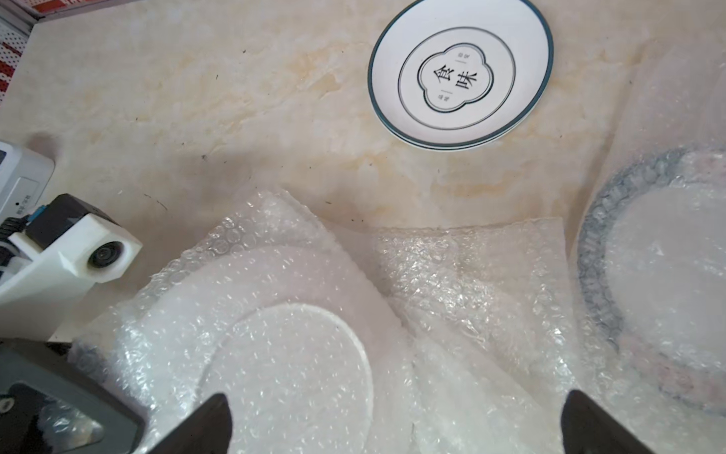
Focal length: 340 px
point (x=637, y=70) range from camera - 297 mm
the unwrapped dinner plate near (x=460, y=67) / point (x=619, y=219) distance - 203 mm
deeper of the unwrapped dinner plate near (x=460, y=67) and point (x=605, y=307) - the unwrapped dinner plate near (x=460, y=67)
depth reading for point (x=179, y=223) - 409 mm
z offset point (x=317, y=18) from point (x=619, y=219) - 194 mm
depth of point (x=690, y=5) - 300 mm
